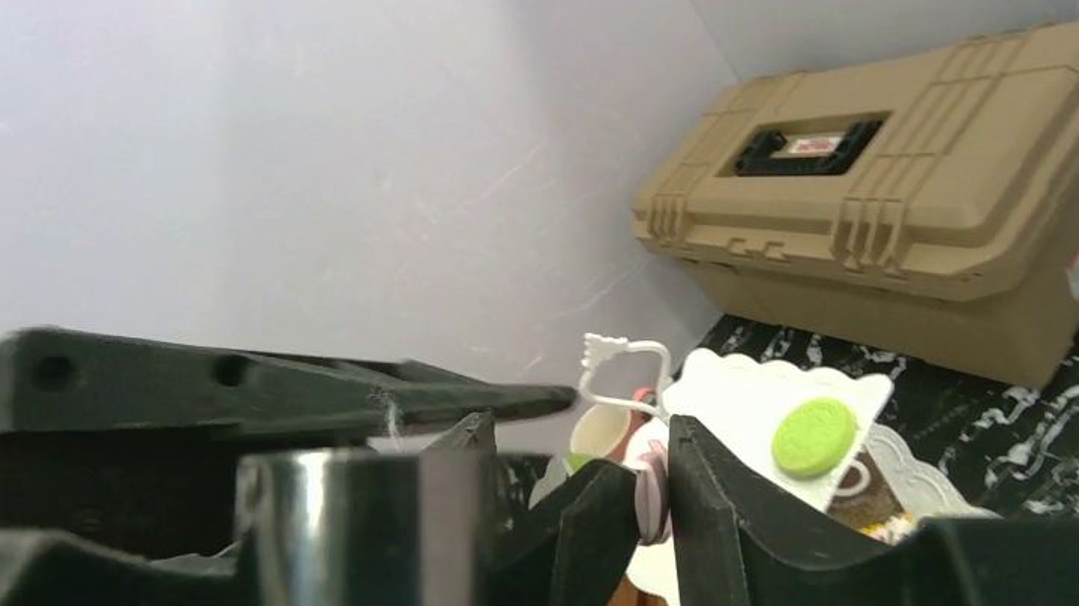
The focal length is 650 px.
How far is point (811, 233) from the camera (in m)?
0.55
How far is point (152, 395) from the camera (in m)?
0.14
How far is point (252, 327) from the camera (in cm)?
65.9
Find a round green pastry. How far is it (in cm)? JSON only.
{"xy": [815, 434], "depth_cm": 32.2}
